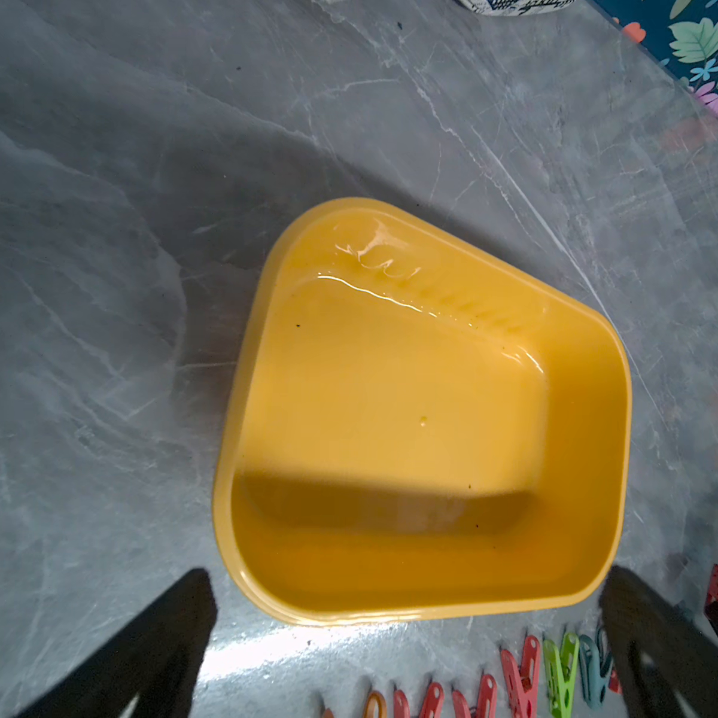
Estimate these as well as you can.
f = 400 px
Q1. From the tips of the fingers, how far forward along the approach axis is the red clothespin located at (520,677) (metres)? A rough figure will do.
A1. Approx. 0.10 m

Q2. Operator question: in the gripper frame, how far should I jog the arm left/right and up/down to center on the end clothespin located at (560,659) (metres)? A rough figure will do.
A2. 0.11 m to the right, then 0.24 m down

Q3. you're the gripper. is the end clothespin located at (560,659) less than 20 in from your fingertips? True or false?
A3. True

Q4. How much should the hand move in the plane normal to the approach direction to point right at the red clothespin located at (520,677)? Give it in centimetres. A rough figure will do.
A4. 7 cm to the right, then 23 cm down

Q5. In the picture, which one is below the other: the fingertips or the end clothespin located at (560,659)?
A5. The end clothespin located at (560,659)

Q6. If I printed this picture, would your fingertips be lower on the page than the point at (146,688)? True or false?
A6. False

